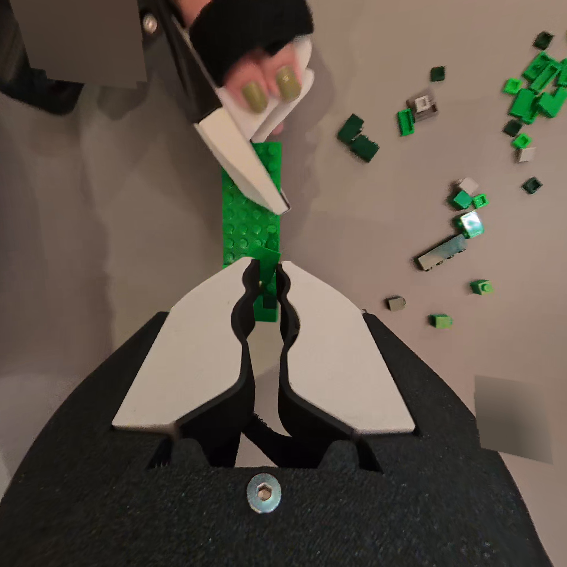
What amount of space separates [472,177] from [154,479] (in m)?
0.243

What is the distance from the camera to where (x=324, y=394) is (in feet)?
0.231

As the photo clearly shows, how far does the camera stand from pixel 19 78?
14.7cm

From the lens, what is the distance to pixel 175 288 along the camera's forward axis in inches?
8.88

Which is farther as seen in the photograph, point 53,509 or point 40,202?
point 40,202

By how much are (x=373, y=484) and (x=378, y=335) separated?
0.044m

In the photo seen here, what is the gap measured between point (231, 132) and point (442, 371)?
8.18 inches

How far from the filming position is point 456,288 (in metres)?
0.216

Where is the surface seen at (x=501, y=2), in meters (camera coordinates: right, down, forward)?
(0.139, -0.180, 0.201)

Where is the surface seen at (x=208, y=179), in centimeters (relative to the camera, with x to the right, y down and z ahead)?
(-5.5, -7.7, 21.8)

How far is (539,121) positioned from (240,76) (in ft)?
0.658

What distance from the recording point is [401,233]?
21.5 centimetres

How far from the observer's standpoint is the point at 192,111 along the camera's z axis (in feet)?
0.412

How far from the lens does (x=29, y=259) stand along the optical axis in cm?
22.9

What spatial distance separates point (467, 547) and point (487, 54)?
0.877 feet

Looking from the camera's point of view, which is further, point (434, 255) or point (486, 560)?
point (434, 255)

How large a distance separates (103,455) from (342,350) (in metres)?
0.059

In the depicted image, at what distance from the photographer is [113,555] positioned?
0.134 feet

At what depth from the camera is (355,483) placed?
0.051 m

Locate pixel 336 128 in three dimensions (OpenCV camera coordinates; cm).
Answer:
(3.6, -10.8, 21.2)
